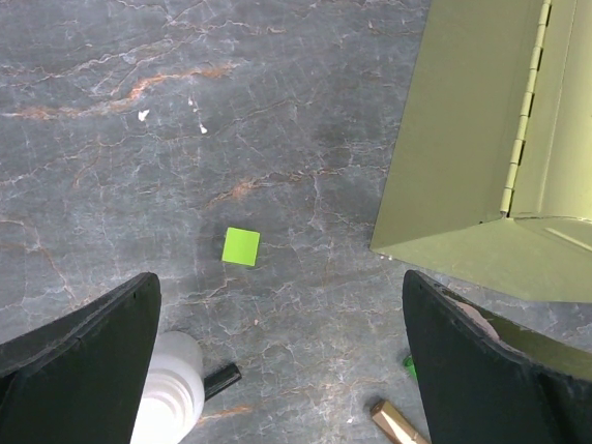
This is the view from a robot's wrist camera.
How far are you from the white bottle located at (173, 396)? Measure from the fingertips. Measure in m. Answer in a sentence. I'd put it at 0.081 m.
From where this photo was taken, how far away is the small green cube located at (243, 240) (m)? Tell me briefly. 0.327 m or so.
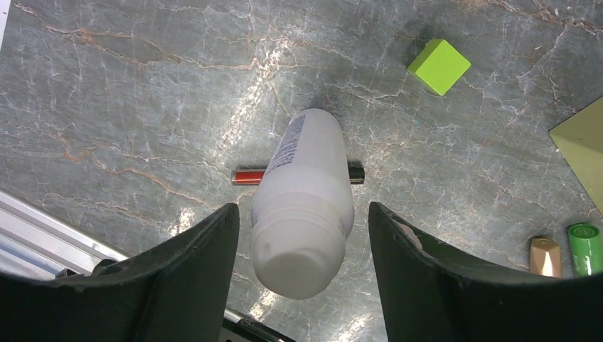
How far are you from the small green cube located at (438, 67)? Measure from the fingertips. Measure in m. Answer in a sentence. I'd put it at 0.125 m.
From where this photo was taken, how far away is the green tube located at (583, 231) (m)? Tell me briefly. 0.243 m or so.
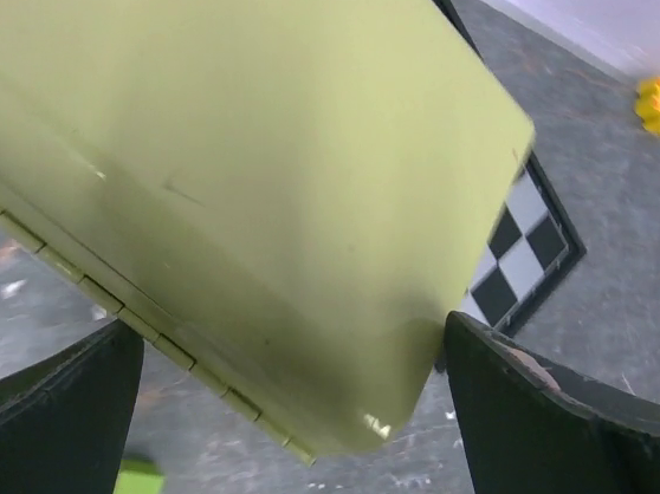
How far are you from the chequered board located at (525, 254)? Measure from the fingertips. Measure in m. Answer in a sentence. I'd put it at 0.295 m.
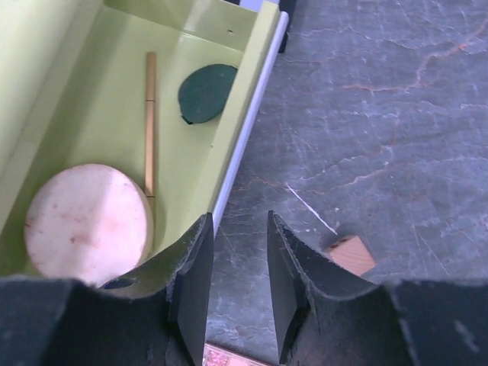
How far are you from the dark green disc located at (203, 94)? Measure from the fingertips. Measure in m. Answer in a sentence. I'd put it at 0.135 m.
